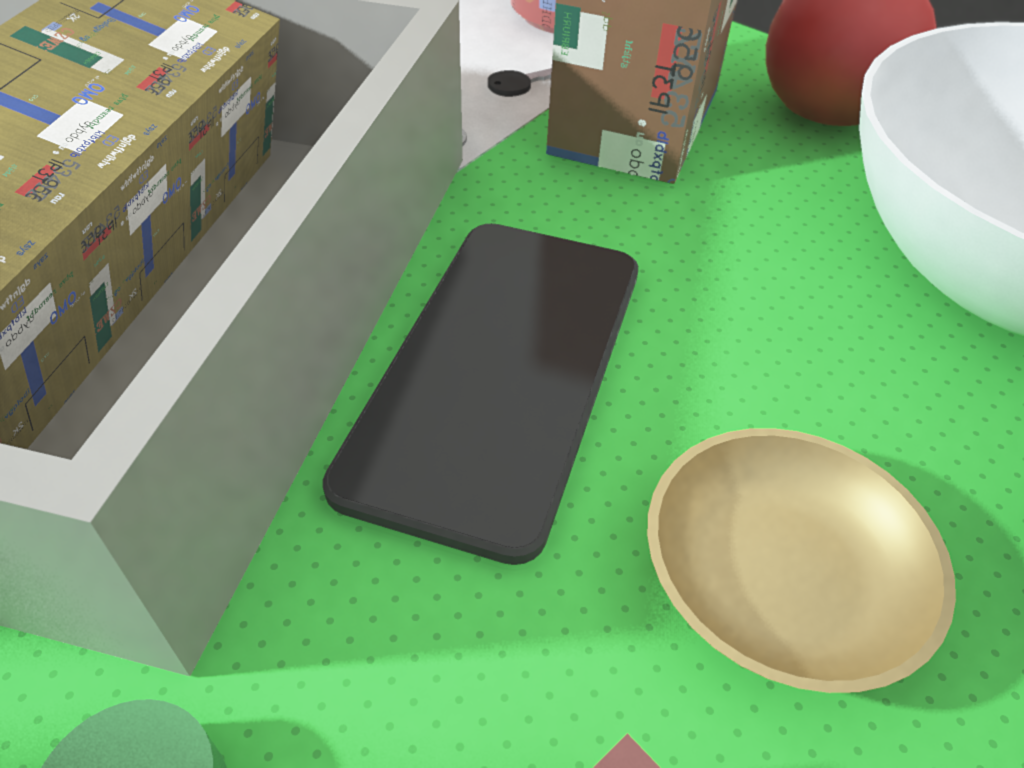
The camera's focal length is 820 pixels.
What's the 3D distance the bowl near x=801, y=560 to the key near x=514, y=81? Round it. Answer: About 30 cm.
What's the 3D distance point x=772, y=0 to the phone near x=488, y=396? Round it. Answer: About 212 cm.
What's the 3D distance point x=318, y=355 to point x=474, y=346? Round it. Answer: About 6 cm.
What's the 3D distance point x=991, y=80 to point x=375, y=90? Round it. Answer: About 28 cm.
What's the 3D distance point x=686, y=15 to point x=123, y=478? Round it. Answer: About 27 cm.
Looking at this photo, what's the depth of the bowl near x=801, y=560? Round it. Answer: About 24 cm.
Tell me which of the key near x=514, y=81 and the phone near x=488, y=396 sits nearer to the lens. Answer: The phone.
